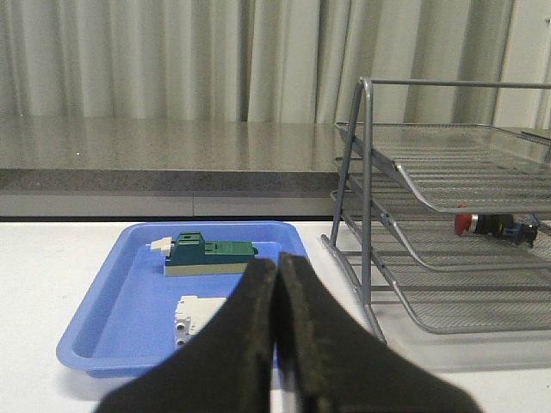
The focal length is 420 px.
Query: Depth-wise, the spot at pixel x=307, y=242 or the spot at pixel x=171, y=292: which comes first?
Result: The spot at pixel x=171, y=292.
Query: What depth would a depth sensor at the camera report for the spot at pixel x=224, y=95?
Result: ~47.7 inches.
Query: I need to know which is nearer the camera, the spot at pixel x=507, y=221 or the spot at pixel x=300, y=125.
Result: The spot at pixel x=507, y=221.
Query: Which is more close to camera, the spot at pixel x=504, y=49 or the spot at pixel x=274, y=263?
Result: The spot at pixel x=274, y=263.
